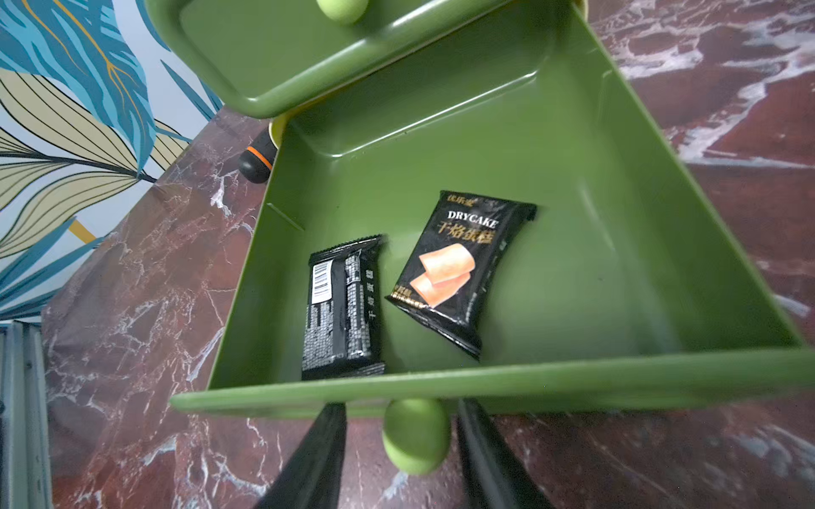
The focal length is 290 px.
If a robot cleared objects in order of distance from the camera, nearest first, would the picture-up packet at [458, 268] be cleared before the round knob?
No.
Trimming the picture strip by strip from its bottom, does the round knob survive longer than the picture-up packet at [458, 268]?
No.
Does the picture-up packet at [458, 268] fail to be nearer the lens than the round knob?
Yes.
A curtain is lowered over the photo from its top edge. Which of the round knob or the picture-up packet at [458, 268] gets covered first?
The picture-up packet.
